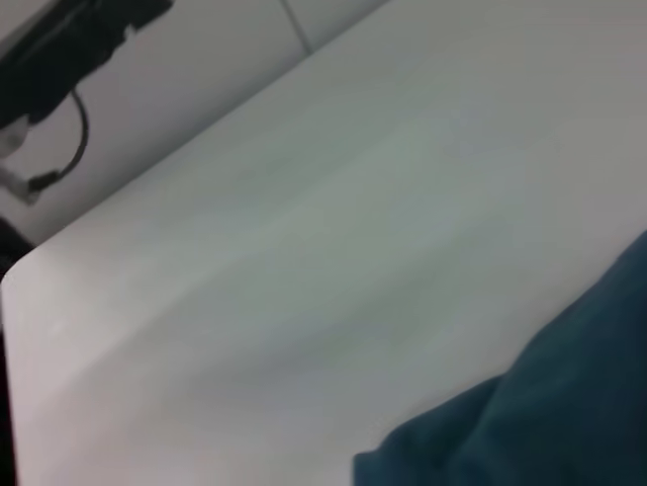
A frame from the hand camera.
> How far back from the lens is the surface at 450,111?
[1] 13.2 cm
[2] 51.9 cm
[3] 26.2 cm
[2]
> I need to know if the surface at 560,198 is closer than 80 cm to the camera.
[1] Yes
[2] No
[1]
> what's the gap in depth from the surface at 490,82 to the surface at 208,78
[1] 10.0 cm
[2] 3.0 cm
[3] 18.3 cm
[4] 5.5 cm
[3]
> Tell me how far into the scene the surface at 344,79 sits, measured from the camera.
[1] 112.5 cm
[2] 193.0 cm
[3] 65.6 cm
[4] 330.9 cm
[3]
